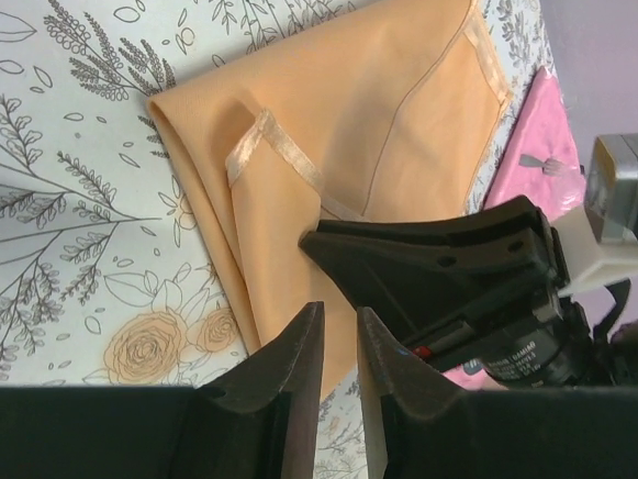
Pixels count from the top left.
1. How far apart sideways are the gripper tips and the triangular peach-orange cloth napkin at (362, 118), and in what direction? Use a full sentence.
The left/right gap between the gripper fingers and the triangular peach-orange cloth napkin measures 0.013 m to the right.
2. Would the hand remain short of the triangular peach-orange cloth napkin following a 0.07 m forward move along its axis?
Yes.
